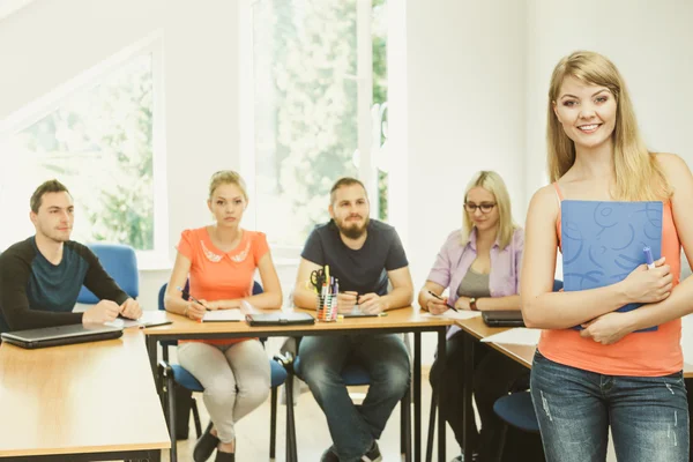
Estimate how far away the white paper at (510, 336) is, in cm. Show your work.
Edge pixels: (482, 338), (538, 342)
True size ~ 20.3 cm
Size in the image = sqrt((538 - 482)**2 + (342 - 338)**2) = 56 px
Focal length ~ 840 px
Distance = focal length * true size / size in the image = 840 * 20.3 / 56 = 304.5 cm
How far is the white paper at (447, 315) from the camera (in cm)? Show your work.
Edge pixels: (422, 312), (480, 316)
True size ~ 25.0 cm
Size in the image = sqrt((480 - 422)**2 + (316 - 312)**2) = 58 px
Distance = focal length * true size / size in the image = 840 * 25.0 / 58 = 362.1 cm
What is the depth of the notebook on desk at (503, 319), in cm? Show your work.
Edge pixels: (482, 318), (522, 318)
True size ~ 16.3 cm
Size in the image = 522 - 482 = 40 px
Distance = focal length * true size / size in the image = 840 * 16.3 / 40 = 342.3 cm
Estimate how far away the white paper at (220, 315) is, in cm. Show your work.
Edge pixels: (202, 316), (245, 315)
True size ~ 17.8 cm
Size in the image = sqrt((245 - 202)**2 + (316 - 315)**2) = 43 px
Distance = focal length * true size / size in the image = 840 * 17.8 / 43 = 347.7 cm
